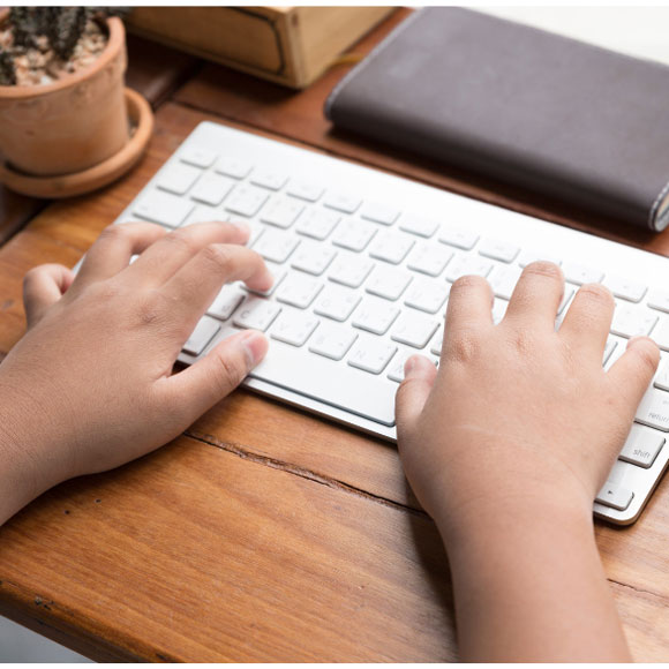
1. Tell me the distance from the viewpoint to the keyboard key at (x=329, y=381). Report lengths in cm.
Maybe 56.8 centimetres.
